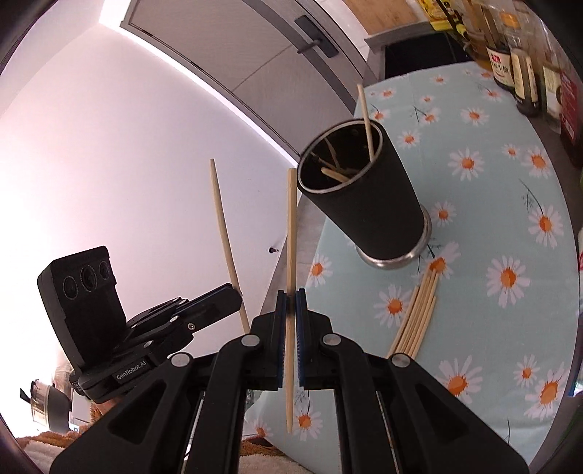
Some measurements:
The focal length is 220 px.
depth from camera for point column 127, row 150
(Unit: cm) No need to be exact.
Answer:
Around 95 cm
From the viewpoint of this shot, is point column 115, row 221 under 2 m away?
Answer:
Yes
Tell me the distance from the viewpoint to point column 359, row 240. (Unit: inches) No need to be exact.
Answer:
Around 10 in
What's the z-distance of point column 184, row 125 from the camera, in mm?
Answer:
Around 1178 mm
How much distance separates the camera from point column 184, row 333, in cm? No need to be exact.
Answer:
Around 13 cm
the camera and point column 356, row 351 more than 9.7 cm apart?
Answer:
No
